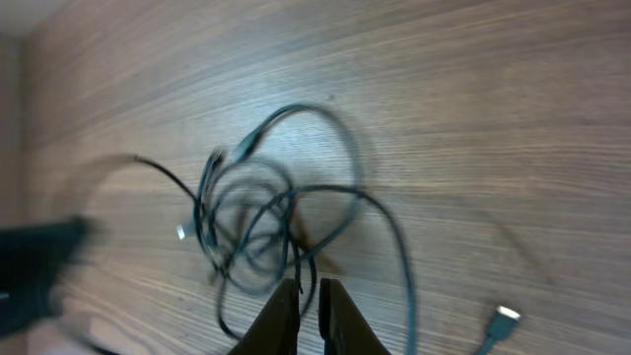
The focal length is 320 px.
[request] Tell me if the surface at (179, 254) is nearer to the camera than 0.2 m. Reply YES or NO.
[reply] NO
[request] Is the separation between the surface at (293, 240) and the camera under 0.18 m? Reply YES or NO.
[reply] NO
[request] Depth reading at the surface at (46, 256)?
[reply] approx. 0.202 m
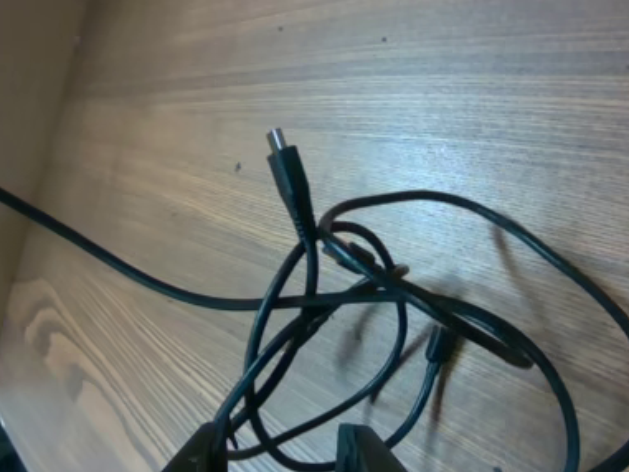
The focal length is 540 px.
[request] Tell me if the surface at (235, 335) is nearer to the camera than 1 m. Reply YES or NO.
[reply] YES
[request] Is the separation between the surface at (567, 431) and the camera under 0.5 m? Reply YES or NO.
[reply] YES
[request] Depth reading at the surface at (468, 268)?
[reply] approx. 0.323 m
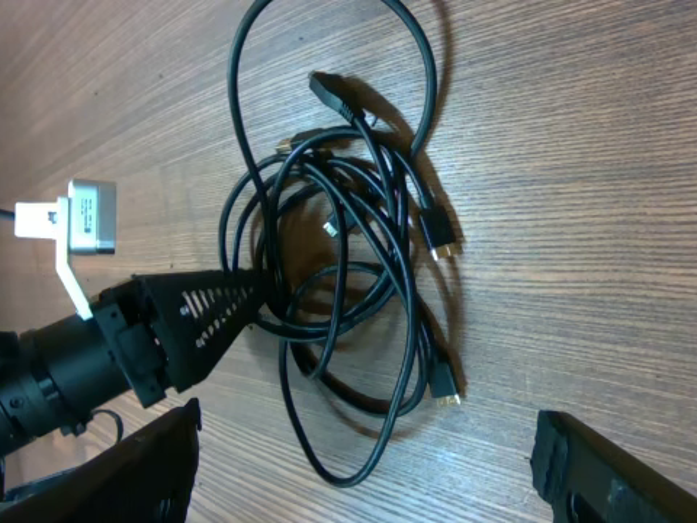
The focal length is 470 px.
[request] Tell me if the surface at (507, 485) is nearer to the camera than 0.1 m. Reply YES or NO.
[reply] NO
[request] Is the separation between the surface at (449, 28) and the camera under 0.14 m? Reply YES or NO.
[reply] NO
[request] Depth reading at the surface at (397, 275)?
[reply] approx. 0.259 m
